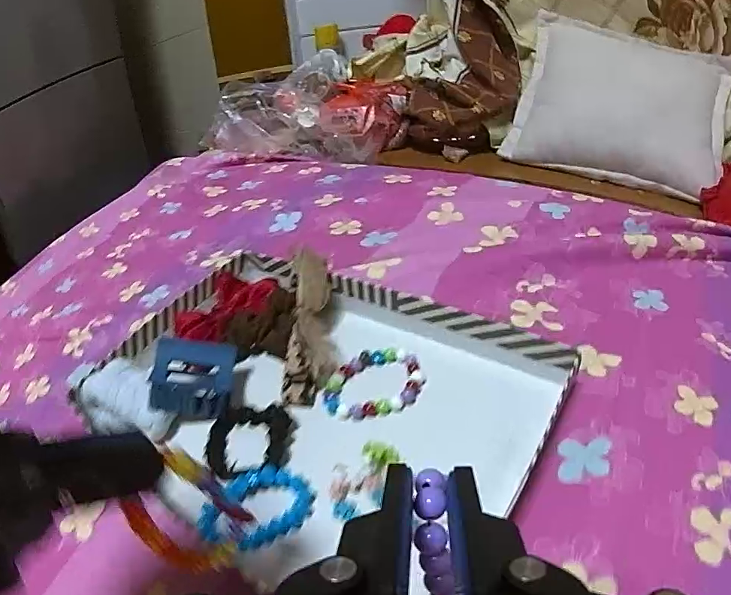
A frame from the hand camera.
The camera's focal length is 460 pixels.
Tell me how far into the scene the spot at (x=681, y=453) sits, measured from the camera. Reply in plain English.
The depth is 23.4 centimetres.
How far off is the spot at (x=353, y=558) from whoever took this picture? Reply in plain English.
Looks like 7.9 centimetres.
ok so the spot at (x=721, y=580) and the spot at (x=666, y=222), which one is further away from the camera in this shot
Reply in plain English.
Probably the spot at (x=666, y=222).
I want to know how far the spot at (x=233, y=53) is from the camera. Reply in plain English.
The depth is 129.9 centimetres.
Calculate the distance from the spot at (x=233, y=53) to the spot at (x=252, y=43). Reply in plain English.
Looks like 9.4 centimetres.
